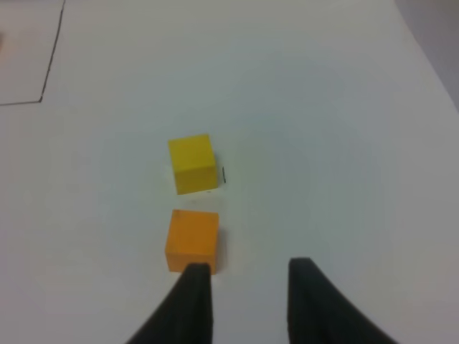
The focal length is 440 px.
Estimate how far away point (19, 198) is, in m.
0.426
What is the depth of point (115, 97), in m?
0.519
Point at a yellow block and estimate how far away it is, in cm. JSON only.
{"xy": [191, 163], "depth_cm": 40.9}
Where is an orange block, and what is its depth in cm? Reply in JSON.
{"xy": [191, 241], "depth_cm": 36.1}
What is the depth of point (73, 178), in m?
0.442
